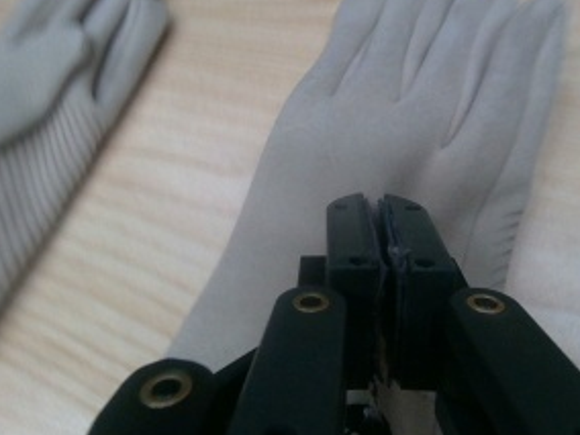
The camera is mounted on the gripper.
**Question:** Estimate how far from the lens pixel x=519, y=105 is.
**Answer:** 141 millimeters

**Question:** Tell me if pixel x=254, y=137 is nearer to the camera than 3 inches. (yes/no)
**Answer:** No

